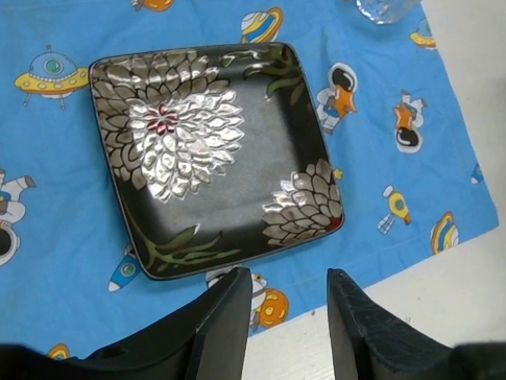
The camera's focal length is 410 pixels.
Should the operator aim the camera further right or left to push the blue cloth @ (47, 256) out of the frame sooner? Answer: Right
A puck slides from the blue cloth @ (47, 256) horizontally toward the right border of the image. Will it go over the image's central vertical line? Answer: Yes
